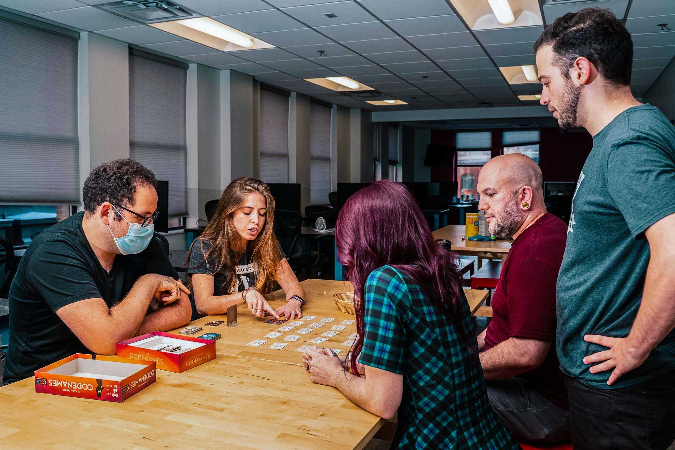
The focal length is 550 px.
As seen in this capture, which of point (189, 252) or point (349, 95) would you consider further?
point (349, 95)

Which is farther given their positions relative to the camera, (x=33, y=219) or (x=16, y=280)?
(x=33, y=219)

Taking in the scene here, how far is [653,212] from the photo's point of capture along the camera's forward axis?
3.59 feet

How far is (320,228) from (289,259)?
93 cm

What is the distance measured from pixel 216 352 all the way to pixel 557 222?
1.18m

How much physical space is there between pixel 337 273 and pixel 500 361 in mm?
4024

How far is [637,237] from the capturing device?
1142 millimetres

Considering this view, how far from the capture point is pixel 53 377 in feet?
4.48

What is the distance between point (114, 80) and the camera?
17.9ft

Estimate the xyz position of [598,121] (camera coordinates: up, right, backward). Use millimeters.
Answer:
(252, 633, -1330)

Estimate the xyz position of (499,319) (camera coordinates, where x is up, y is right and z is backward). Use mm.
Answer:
(-313, 538, -1827)

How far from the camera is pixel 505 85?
26.7 ft

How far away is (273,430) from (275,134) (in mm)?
7634

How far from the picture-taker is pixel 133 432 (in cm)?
117

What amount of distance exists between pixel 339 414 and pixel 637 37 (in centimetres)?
544

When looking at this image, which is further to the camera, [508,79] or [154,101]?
[508,79]

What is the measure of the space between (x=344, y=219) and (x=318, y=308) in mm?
1119

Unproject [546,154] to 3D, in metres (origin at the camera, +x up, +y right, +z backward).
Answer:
(1.92, 5.66, -14.84)

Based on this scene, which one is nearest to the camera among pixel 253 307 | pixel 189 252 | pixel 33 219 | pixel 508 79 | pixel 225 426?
pixel 225 426

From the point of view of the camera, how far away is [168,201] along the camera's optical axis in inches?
251

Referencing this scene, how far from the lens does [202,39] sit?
18.5 feet

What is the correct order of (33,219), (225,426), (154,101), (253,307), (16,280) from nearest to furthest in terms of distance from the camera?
(225,426)
(16,280)
(253,307)
(33,219)
(154,101)

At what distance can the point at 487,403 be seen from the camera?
1.35 meters
